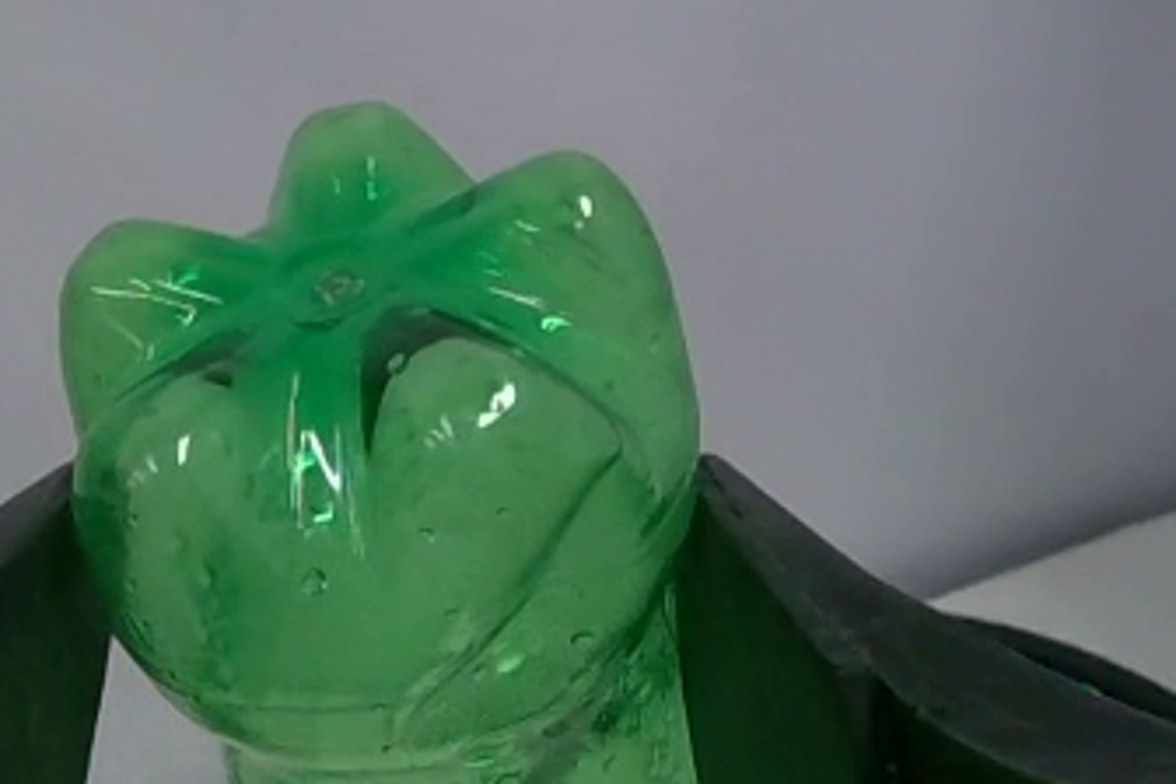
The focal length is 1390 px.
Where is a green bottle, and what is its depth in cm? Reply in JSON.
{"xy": [386, 425], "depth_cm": 11.9}
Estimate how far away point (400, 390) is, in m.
0.119
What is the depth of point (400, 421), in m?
0.118
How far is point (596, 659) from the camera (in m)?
0.132
